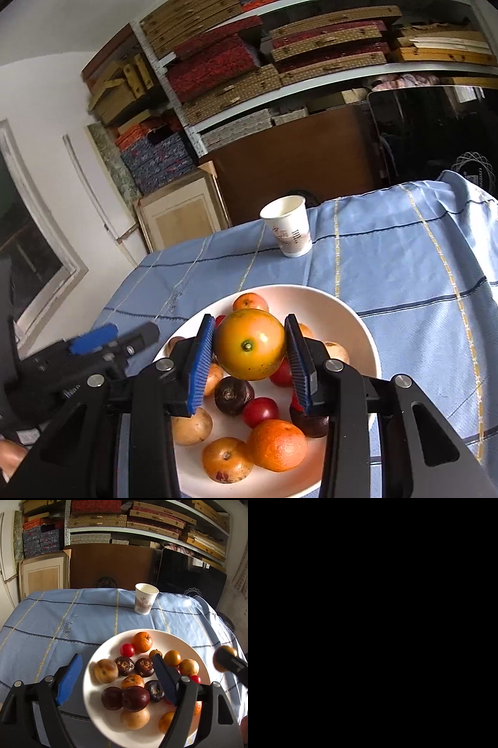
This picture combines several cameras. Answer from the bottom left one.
In reality, the white paper cup at <145, 599> is 6.1 cm wide.
Depth comparison of the white paper cup at <145, 599> and the white plate at <178, 640>: the farther is the white paper cup.
